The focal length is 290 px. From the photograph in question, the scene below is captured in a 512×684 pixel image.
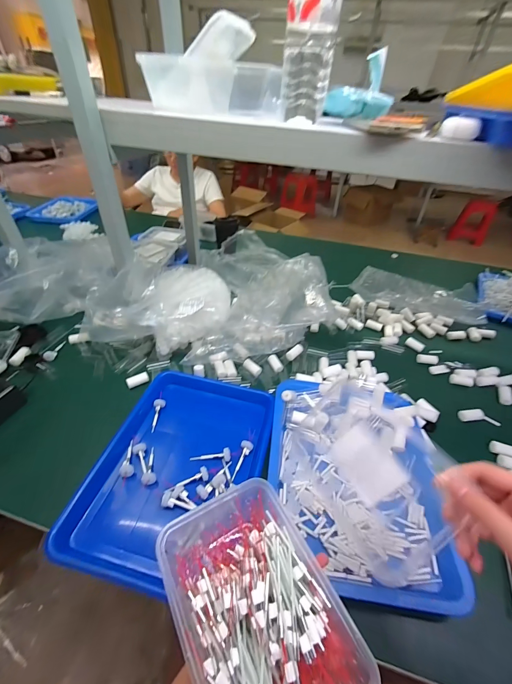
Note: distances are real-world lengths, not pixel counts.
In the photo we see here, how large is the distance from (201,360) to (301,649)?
0.490 m

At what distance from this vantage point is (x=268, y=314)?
725 millimetres

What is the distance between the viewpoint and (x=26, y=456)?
0.568 meters

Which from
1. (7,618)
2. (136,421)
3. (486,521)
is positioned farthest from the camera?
(7,618)

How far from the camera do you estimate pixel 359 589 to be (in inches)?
14.28

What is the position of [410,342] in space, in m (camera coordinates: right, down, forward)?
(0.400, 0.002, 0.746)

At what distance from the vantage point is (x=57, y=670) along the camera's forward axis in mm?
681

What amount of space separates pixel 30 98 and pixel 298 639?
1.071 m

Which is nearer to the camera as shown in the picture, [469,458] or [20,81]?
[469,458]

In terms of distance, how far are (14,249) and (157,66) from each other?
1.651 ft

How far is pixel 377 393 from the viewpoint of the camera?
0.559 metres

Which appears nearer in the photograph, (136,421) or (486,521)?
(486,521)

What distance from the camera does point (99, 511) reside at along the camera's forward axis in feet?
1.394

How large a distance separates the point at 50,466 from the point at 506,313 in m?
1.234

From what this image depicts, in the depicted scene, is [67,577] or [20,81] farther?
[67,577]

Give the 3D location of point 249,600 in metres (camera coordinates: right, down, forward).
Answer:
(-0.005, 0.202, 0.226)

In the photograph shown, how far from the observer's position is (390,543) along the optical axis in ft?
1.337

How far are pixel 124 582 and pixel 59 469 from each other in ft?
1.058

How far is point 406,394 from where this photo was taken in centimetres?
61.3

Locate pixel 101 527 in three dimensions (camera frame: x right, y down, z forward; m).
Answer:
(-0.224, 0.268, 0.418)

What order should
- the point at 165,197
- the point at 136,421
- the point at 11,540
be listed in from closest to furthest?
the point at 136,421
the point at 11,540
the point at 165,197

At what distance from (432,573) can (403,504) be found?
3.26 inches

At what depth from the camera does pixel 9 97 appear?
25.20 inches
